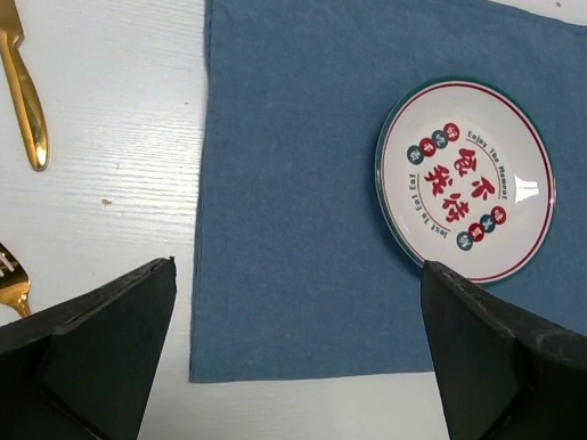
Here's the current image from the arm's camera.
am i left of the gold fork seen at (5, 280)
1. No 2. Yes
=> 1.
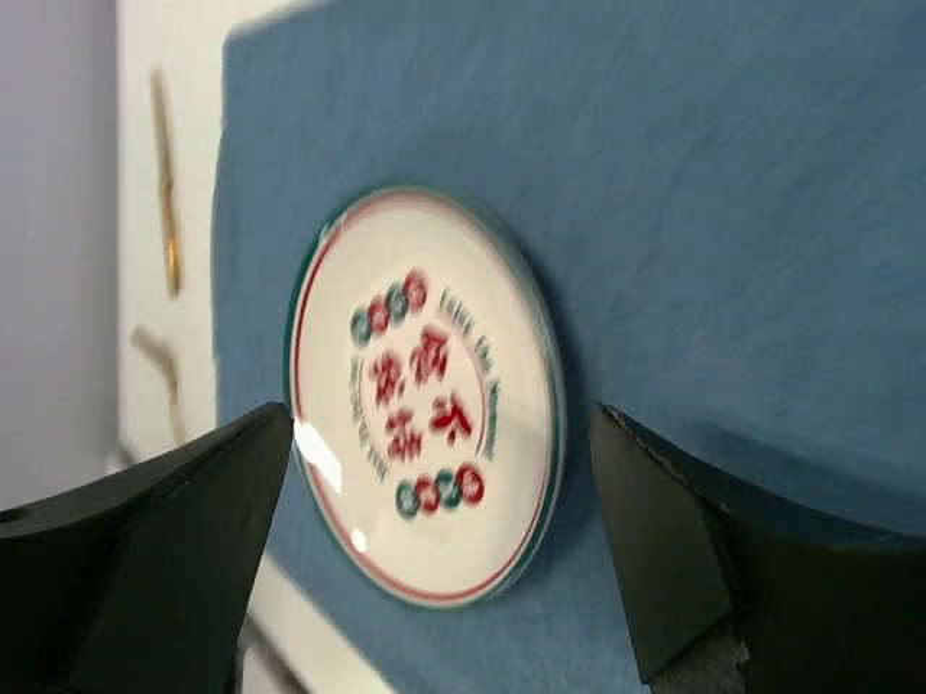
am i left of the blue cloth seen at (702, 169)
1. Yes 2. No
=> 1.
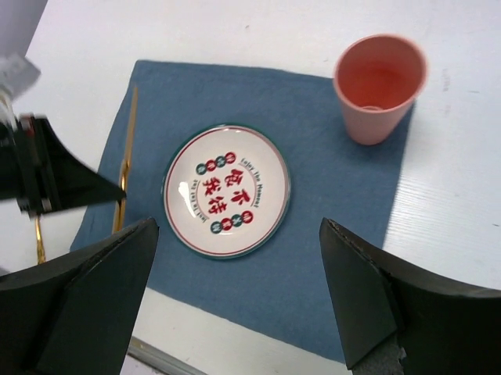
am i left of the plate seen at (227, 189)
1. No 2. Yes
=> 1.
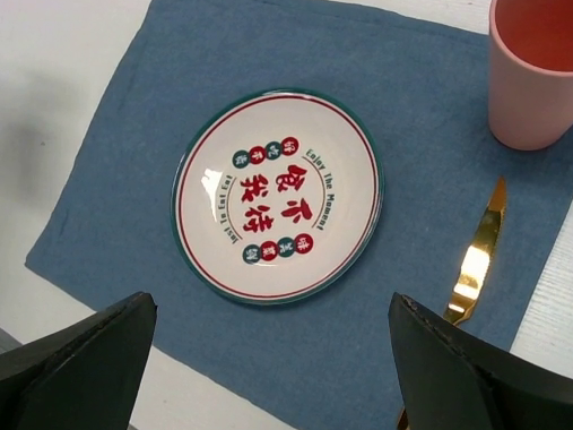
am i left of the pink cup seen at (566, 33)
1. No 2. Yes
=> 2.
